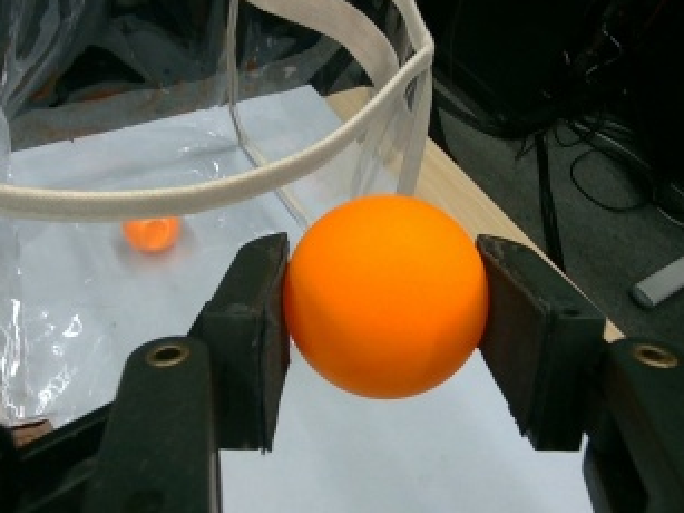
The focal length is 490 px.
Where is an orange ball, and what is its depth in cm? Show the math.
Pixel: (150, 235)
Edges: (126, 237), (179, 232)
Size in pixels = sqrt((179 - 126)^2 + (237 - 232)^2) = 53 px
True size ≈ 3.7 cm
Depth = focal length * true size / size in pixels = 490 * 3.7 / 53 = 34.2 cm
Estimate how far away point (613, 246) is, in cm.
138.9
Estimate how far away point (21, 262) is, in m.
0.343
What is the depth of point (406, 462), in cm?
30.6
